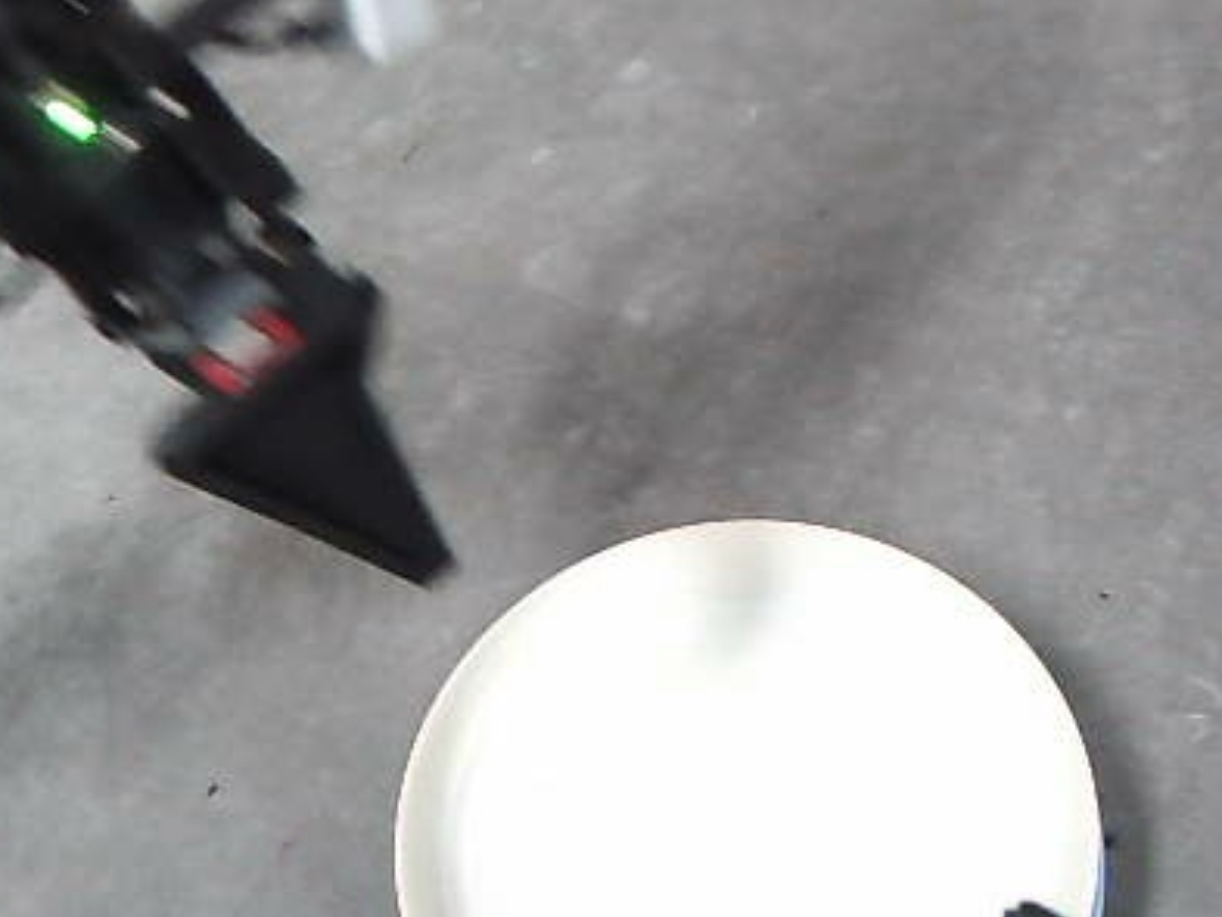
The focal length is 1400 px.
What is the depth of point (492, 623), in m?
0.520
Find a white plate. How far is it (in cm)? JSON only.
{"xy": [738, 791], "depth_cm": 44.5}
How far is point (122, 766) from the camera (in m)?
0.533
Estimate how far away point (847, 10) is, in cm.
67.0
